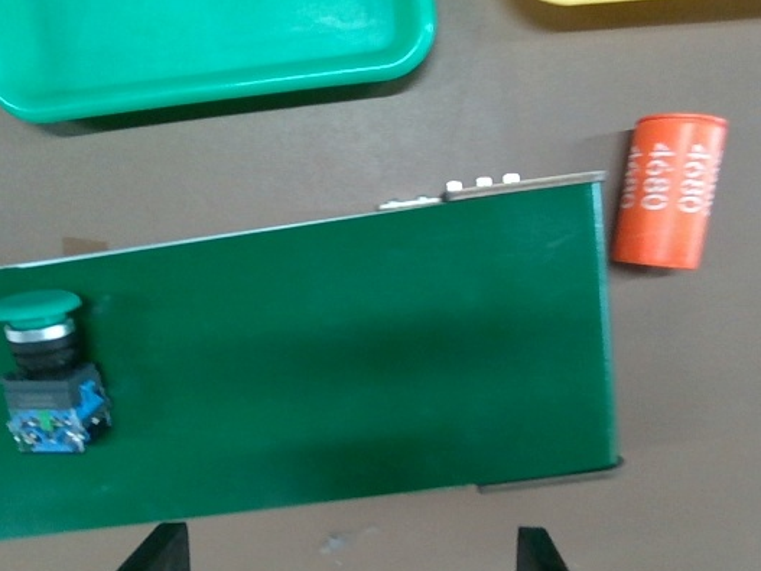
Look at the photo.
<question>If a robot that mixes up left and right were told to grab the one on the left in this view, which of the green button at (42, 307) or the orange cylinder at (675, 155) would it grab?</question>
<answer>the orange cylinder</answer>
<question>Suppose someone rolled the orange cylinder at (675, 155) directly at the green button at (42, 307). Would it head toward the left or right of the photo?</question>
<answer>left</answer>
<question>With col = int(2 * x / width), which index would the green tray at (65, 54) get, column 0 or column 1?</question>
<answer>column 0</answer>
